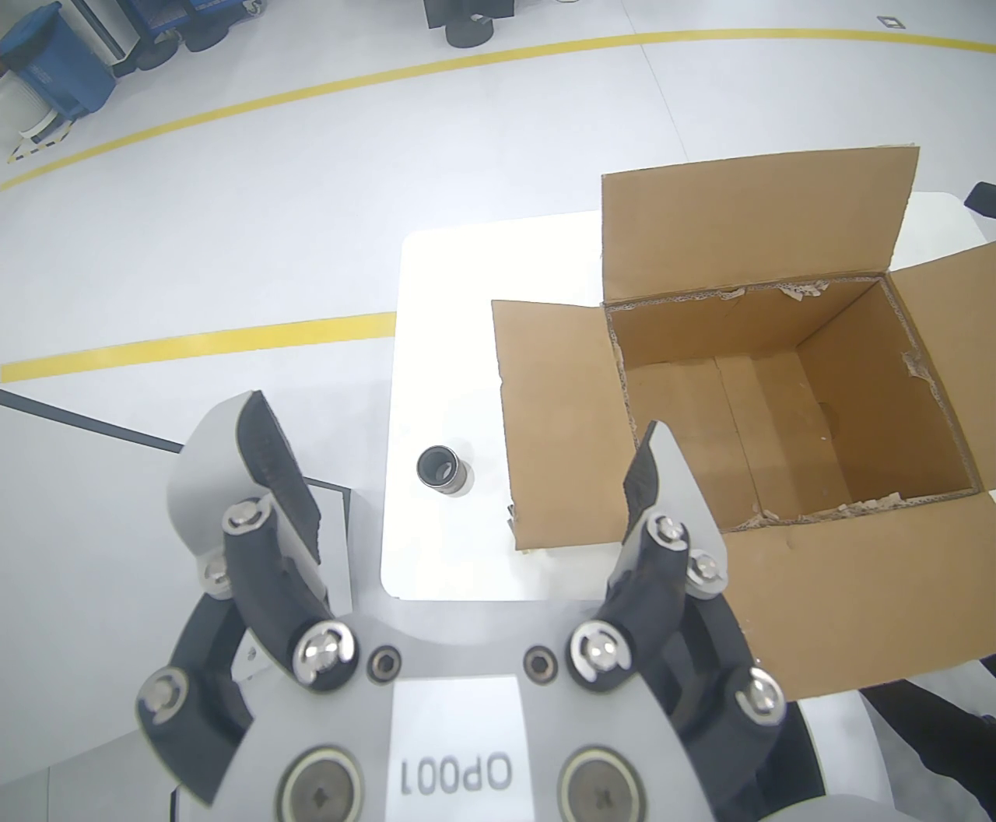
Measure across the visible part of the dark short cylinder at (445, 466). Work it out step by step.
True size ≈ 5.1 cm
Endpoints: (426, 486), (457, 455)
Size in pixels = √((457 - 426)² + (486 - 455)²) = 44 px
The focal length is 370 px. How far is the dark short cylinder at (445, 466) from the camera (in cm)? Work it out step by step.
Distance = focal length · true size / size in pixels = 370 · 5.1 / 44 = 42.9 cm
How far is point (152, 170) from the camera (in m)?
1.80
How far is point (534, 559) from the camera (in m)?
0.46
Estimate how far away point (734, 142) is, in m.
1.42
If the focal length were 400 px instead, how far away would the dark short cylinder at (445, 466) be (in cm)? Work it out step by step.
Distance = focal length · true size / size in pixels = 400 · 5.1 / 44 = 46.4 cm
